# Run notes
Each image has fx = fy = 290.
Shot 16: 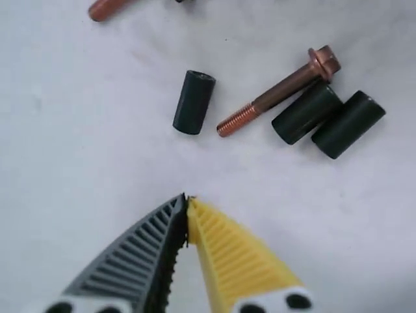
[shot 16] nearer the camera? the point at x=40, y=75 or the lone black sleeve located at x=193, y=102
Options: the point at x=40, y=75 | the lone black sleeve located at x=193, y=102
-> the lone black sleeve located at x=193, y=102
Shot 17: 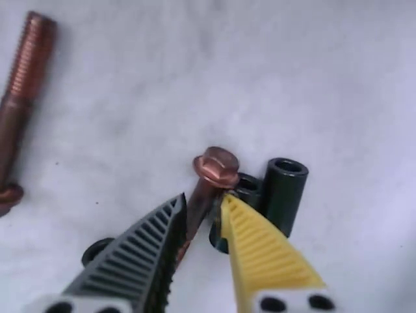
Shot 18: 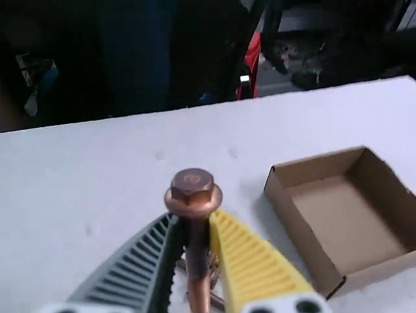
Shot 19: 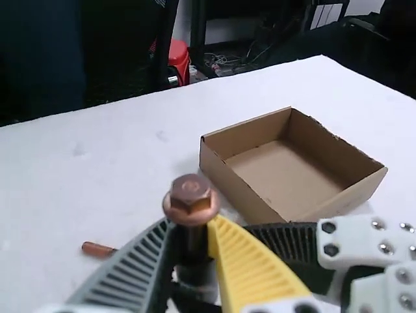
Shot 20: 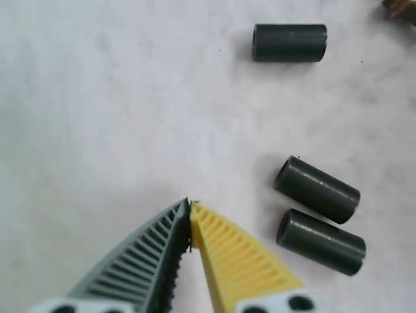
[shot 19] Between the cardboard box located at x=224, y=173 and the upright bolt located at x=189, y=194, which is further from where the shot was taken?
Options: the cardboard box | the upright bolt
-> the cardboard box
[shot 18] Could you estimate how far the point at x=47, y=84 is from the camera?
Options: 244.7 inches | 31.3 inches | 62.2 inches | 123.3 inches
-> 31.3 inches
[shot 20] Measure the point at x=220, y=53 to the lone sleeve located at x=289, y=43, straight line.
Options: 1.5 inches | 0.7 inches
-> 1.5 inches
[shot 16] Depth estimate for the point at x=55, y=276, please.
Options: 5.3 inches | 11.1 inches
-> 11.1 inches
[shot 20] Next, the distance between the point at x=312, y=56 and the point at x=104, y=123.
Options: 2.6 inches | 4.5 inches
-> 4.5 inches
